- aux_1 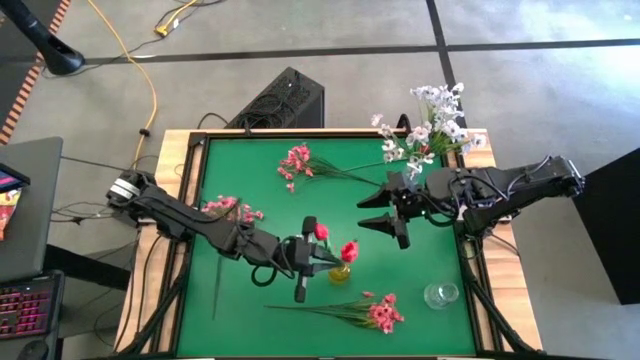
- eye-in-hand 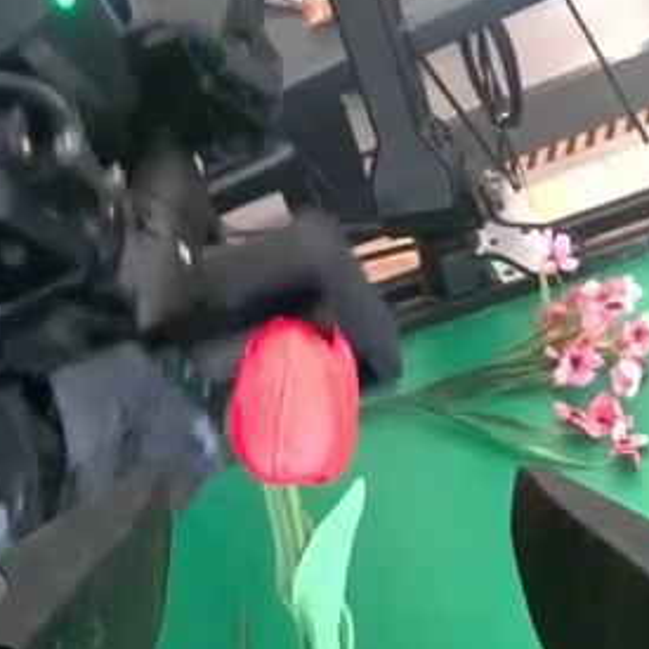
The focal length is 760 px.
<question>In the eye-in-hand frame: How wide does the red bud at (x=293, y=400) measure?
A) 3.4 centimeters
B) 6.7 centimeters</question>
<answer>A</answer>
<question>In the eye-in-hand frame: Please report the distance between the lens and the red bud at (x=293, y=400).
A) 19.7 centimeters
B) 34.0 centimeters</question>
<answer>A</answer>
